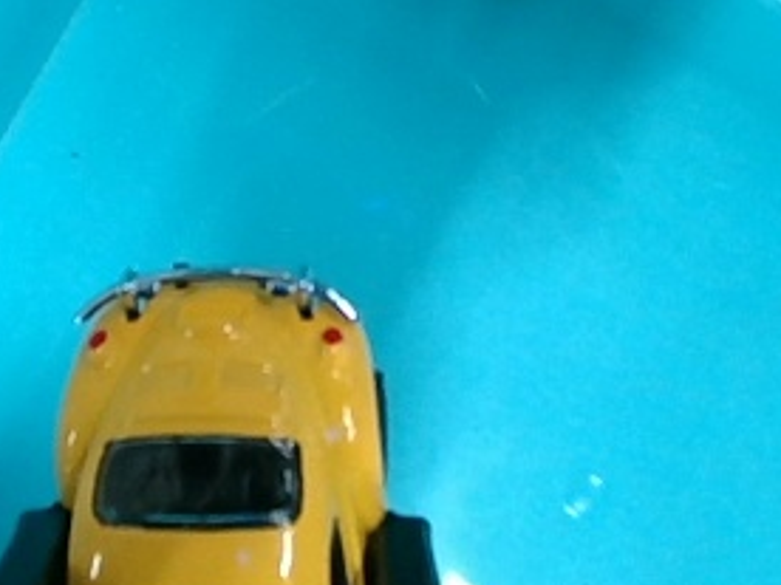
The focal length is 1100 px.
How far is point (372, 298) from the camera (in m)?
0.245
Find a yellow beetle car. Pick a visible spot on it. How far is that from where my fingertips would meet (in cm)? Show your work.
Where the fingertips would meet: at (231, 577), depth ≈ 16.4 cm
Yellow beetle car: at (224, 428), depth ≈ 14.3 cm
Forward = object depth − fingertip depth = 14.3 − 16.4 = -2.1 cm
Right of the fingertips ≈ 0.0 cm
Down from the fingertips ≈ -2.7 cm
Distance = √(forward² + right² + down²) = √((-2.1)² + 0.0² + (-2.7)²) = 3.4 cm
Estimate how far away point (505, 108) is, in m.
0.242
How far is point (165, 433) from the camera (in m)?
0.143
